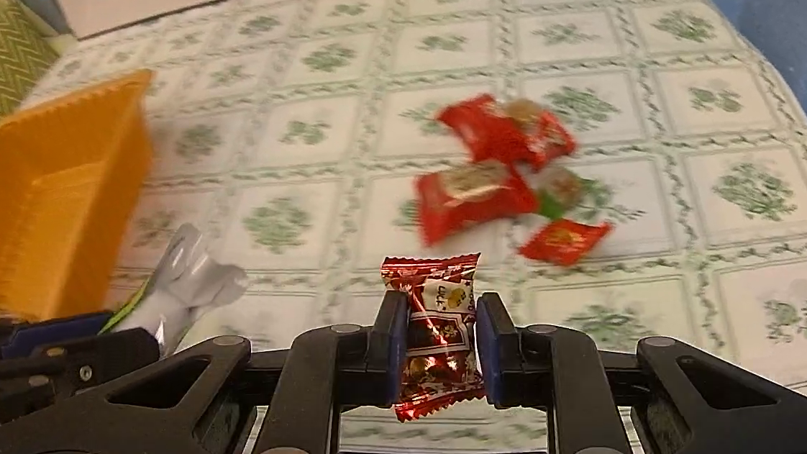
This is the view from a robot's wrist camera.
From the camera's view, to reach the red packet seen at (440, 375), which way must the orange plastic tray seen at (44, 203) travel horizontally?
Right
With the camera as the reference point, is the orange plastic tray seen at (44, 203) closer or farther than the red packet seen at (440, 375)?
Farther
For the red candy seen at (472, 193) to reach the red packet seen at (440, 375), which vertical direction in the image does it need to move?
Down
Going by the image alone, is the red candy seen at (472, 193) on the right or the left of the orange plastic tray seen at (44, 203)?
Right
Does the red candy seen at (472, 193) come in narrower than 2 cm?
Nope
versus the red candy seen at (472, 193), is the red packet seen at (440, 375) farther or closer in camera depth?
Closer
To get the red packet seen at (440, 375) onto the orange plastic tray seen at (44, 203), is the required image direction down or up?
Up
